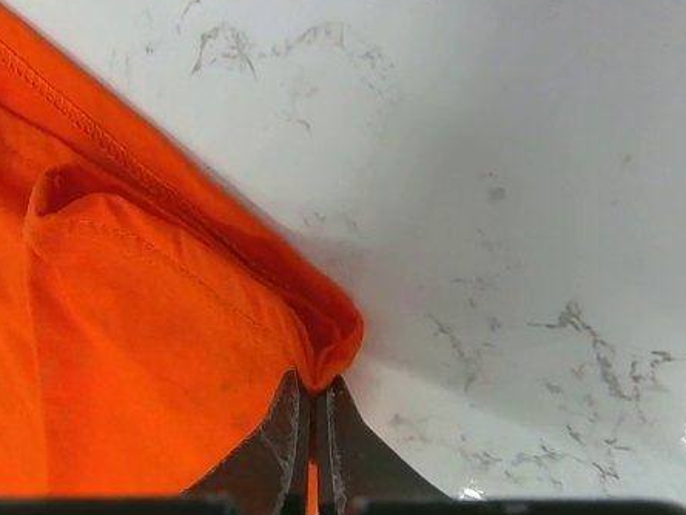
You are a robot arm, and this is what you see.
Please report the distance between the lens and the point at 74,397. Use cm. 20.6 cm
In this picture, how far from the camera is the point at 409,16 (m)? 0.128 m
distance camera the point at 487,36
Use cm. 12.1 cm
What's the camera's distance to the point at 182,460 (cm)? 19.1 cm
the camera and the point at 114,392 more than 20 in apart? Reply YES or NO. NO
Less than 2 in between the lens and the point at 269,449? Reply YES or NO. NO
